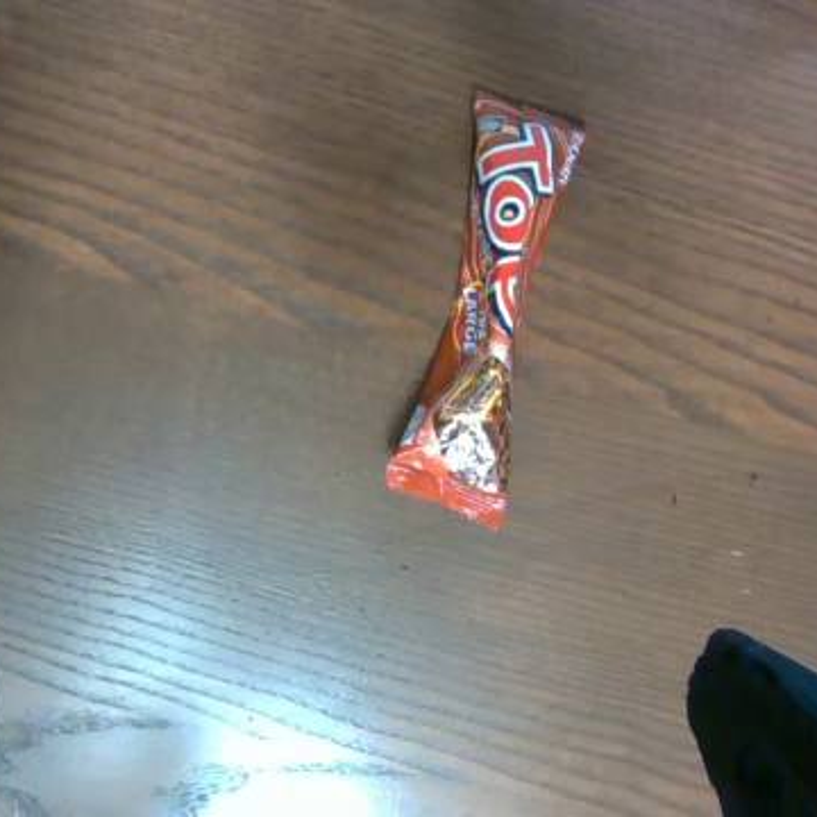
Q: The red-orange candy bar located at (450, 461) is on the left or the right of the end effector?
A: Hmm, right.
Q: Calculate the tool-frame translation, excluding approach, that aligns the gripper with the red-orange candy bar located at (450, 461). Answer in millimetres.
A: It's 47 millimetres to the right and 80 millimetres down in the gripper's frame.
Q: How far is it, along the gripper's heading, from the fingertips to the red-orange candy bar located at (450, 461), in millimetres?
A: It's 192 millimetres.
